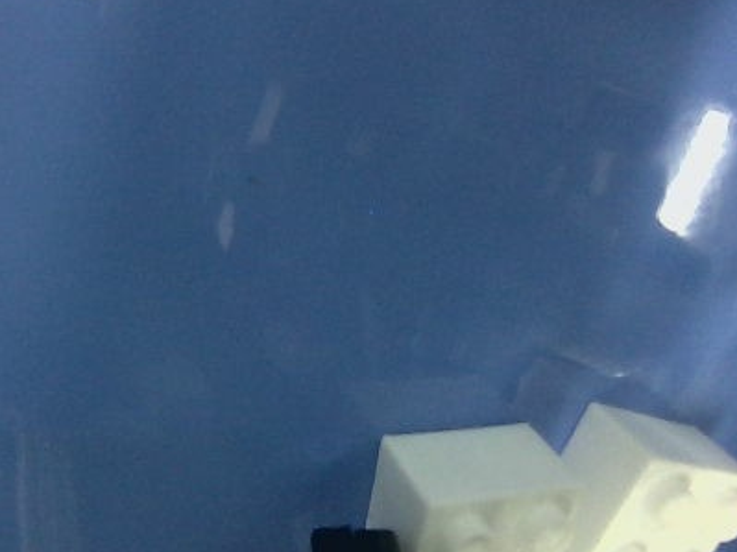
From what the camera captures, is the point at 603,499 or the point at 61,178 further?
the point at 603,499

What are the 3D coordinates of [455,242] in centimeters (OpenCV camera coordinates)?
(1.5, -0.6, 14.9)

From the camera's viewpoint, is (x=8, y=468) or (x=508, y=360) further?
(x=508, y=360)

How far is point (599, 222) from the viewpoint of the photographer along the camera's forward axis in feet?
0.525

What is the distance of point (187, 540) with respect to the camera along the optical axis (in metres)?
0.152

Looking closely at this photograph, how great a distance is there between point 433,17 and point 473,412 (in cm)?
7.6

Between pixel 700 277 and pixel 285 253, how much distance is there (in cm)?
8.8

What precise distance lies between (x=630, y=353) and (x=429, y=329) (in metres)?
0.048

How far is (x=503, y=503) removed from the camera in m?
0.148

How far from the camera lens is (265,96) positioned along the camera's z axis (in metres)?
0.124

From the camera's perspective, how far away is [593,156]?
15.3cm

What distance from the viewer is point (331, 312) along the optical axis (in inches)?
5.69

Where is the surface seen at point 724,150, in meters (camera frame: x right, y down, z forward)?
(0.065, -0.023, 0.165)

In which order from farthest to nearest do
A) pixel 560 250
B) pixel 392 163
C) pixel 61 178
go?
pixel 560 250 > pixel 392 163 > pixel 61 178

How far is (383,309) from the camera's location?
0.487 feet

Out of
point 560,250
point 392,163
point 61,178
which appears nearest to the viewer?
point 61,178

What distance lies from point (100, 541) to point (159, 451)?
0.066 feet

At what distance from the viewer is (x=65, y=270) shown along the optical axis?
0.401 ft

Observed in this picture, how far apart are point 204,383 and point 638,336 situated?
89 millimetres

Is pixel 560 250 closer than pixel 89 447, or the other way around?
pixel 89 447

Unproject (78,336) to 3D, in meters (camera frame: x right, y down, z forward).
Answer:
(-0.044, 0.009, 0.127)

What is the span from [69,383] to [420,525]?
0.062 meters

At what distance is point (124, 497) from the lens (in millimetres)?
143
